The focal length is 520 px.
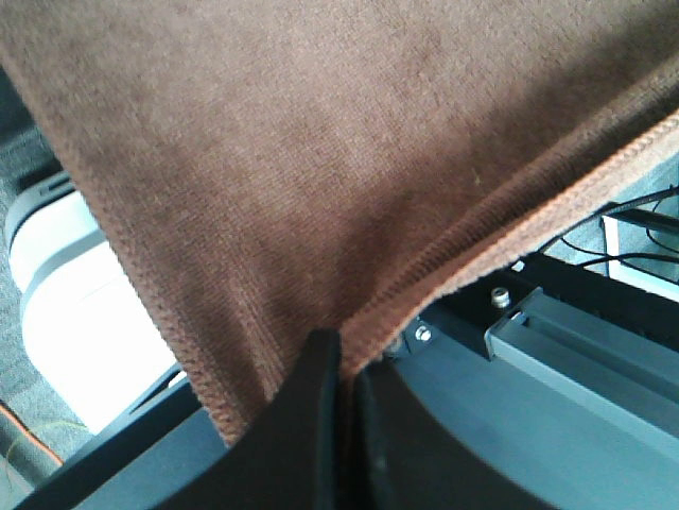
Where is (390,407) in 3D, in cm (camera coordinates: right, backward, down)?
(0.9, -8.4, 2.8)

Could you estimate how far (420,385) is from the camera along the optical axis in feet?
0.99

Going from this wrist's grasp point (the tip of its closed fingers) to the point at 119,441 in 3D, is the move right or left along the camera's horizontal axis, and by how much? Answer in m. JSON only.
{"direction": "left", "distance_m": 0.116}

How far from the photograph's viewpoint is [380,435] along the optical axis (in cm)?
7.6

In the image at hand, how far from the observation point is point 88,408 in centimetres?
44.4

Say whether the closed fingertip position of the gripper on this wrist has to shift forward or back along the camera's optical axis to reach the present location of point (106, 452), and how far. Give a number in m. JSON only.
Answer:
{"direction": "forward", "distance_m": 0.157}

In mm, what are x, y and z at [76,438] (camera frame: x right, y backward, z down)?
(-492, -999, 389)

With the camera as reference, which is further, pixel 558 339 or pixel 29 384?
pixel 29 384

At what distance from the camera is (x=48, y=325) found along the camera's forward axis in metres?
0.41

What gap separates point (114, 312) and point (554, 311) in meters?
0.34

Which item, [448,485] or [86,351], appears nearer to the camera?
[448,485]

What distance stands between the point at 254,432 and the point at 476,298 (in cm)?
23.1

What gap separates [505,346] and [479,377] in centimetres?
3.3

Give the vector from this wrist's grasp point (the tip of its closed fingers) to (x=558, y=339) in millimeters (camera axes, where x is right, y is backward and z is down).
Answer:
(112, -145, 22)

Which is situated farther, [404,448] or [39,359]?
[39,359]

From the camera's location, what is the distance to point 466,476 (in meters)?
0.07

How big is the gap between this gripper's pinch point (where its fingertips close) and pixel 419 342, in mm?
208

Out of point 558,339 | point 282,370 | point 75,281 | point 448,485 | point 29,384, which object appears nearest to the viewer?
point 448,485

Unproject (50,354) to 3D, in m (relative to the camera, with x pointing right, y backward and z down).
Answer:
(-0.227, -0.419, 0.097)

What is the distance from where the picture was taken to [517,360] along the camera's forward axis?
0.886ft

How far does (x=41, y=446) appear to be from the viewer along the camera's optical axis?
96.4cm

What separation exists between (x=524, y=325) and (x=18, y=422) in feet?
3.18

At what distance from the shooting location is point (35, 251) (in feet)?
1.49

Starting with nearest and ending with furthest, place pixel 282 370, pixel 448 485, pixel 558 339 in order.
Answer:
pixel 448 485 < pixel 282 370 < pixel 558 339

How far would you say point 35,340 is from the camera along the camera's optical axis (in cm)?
41.5

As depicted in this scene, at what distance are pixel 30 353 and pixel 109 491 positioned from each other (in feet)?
0.68

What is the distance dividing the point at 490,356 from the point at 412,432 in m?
0.21
